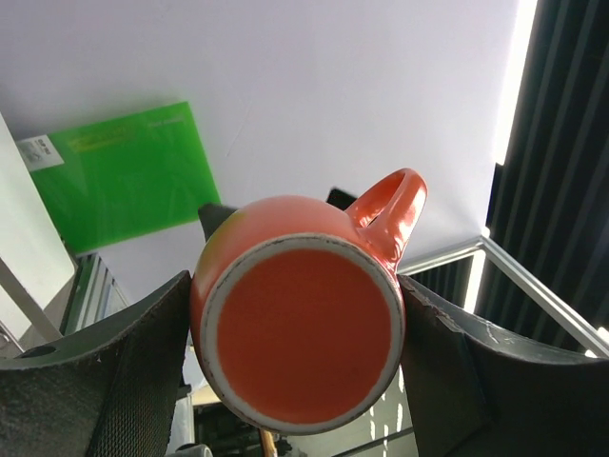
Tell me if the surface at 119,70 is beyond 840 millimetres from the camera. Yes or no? No.
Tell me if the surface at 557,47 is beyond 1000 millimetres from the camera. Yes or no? Yes.
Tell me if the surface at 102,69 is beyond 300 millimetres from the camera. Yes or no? Yes.
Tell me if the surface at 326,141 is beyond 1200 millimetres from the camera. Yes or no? No.
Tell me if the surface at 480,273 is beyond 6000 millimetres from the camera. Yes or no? No.
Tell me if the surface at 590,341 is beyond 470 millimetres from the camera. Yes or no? Yes.
